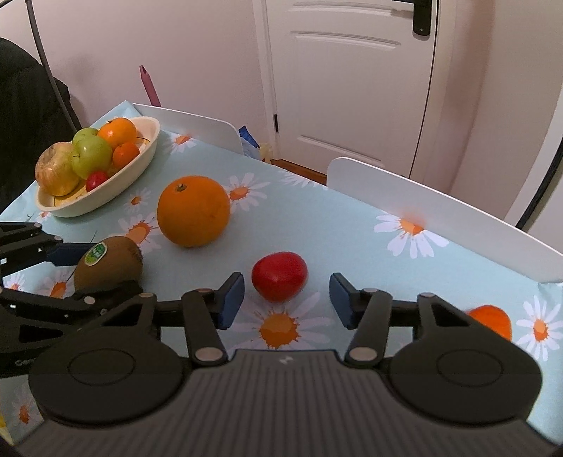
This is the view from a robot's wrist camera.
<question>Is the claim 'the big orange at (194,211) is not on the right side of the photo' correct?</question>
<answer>yes</answer>
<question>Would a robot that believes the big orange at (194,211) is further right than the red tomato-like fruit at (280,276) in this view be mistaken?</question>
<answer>yes</answer>
